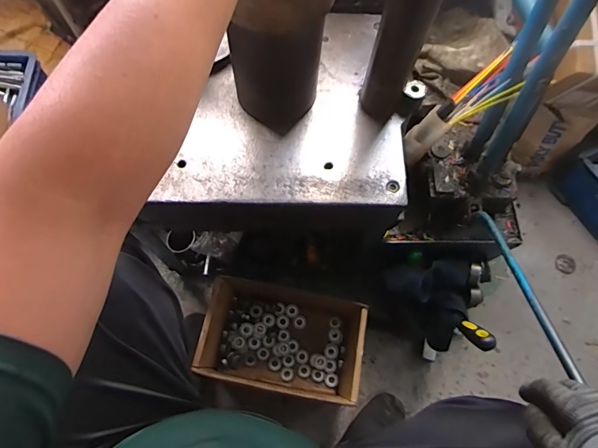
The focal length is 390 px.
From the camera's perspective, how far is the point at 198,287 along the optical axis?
3.120 feet

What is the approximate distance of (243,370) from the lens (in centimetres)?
85.5

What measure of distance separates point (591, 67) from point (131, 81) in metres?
0.923

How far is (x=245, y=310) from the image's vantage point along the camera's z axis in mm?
885

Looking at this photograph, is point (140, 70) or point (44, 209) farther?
point (140, 70)

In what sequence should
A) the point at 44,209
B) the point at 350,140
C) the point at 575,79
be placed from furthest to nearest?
the point at 575,79 → the point at 350,140 → the point at 44,209

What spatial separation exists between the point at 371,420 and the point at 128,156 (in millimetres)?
772

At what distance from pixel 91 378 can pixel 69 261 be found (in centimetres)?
28.5

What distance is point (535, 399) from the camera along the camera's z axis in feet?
1.196

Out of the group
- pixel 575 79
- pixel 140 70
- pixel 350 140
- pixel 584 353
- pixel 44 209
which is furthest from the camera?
pixel 584 353

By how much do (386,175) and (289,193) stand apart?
152 mm

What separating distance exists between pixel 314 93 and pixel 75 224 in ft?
1.585

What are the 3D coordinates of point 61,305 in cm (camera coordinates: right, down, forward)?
(-13.7, 4.7, 22.4)

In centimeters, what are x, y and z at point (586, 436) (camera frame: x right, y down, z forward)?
(22.1, 16.4, 29.8)

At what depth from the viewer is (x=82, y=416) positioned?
432 millimetres

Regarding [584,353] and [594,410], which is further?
[584,353]

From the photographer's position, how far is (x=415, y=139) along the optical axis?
66.8cm

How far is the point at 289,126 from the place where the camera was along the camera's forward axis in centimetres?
61.0

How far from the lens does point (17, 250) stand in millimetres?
209

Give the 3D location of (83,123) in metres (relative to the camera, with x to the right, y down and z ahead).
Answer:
(-0.123, -0.057, 0.222)

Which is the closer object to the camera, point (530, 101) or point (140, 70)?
point (140, 70)

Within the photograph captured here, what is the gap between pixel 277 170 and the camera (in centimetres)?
58.9

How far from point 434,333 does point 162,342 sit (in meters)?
0.509
